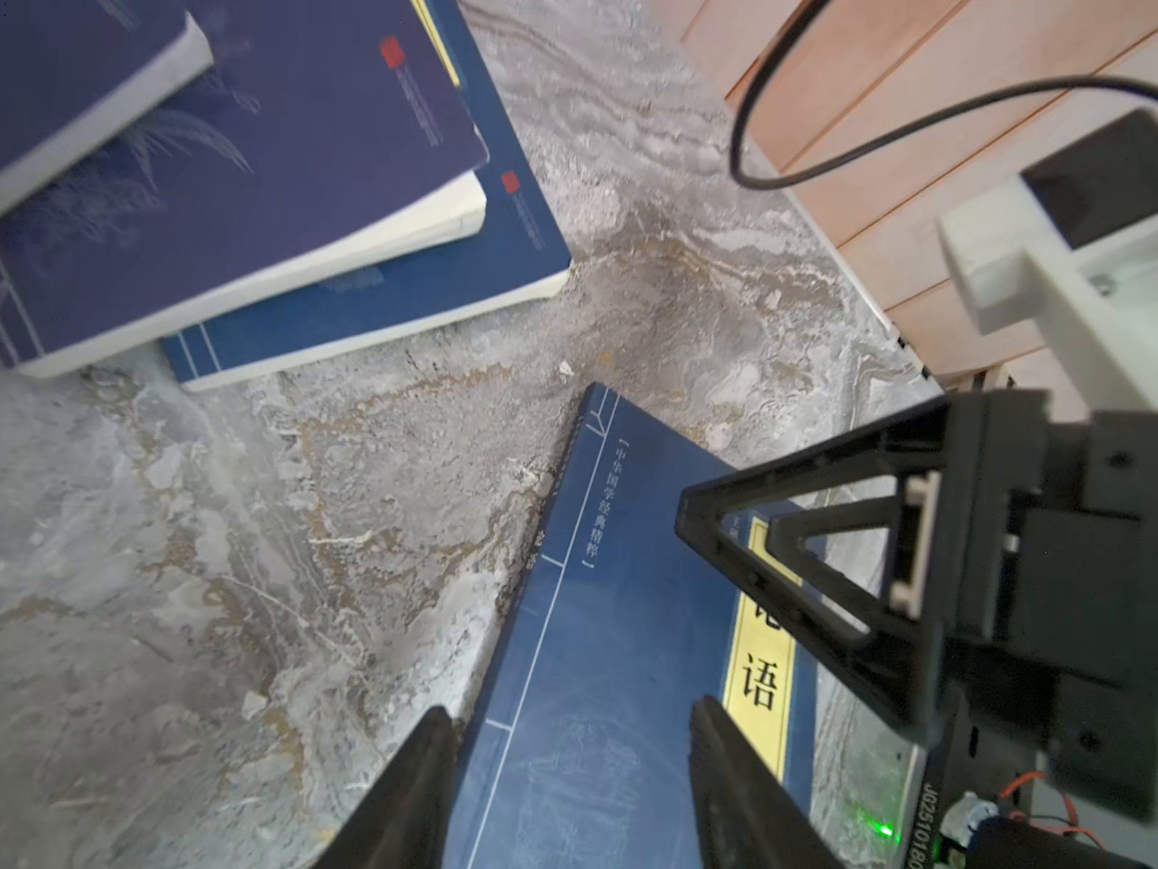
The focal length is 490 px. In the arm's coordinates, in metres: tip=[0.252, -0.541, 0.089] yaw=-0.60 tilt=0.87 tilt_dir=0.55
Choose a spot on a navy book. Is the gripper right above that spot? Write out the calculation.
Navy book: at (631, 631)
Where the gripper would land: (482, 679)
Gap right in the picture ~ 0.053 m
Gap up in the picture ~ 0.012 m
Picture right, in the arm's axes = (cos(yaw), sin(yaw)) = (cos(-0.60), sin(-0.60)) = (0.825, -0.565)
Picture up, in the arm's axes = (-sin(yaw), cos(yaw)) = (0.565, 0.825)
Move = gap right * picture right + gap up * picture up = 0.053 * (0.825, -0.565) + 0.012 * (0.565, 0.825) = (0.051, -0.020) m
Target = tip + move = (0.252, -0.541) + (0.051, -0.020) = (0.303, -0.561) m
Length of the move = sqrt(0.051**2 + (-0.020)**2) = 0.055 m
Lined up (within 0.02 m)? 0.055 >= 0.02, so no
